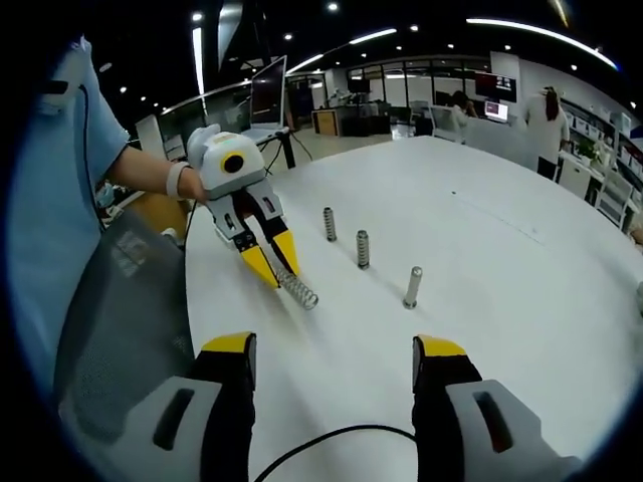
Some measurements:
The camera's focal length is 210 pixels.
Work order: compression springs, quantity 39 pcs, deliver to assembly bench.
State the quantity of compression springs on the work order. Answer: 39 pcs
Find the depth of pixel (x=382, y=101). [millimetres] Answer: 4384
I want to know how far pixel (x=466, y=320) is from the camera. [millimetres] Answer: 202
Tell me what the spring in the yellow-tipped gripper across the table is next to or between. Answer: The spring is held between the gripper's yellow-tipped jaws.
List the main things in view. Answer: Table, springs, metal pin, grippers, cable, monitors, people
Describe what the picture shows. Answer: A person uses a handheld gripper with yellow tips to hold a metal part over a white table in an office, seen from another gripper's camera.
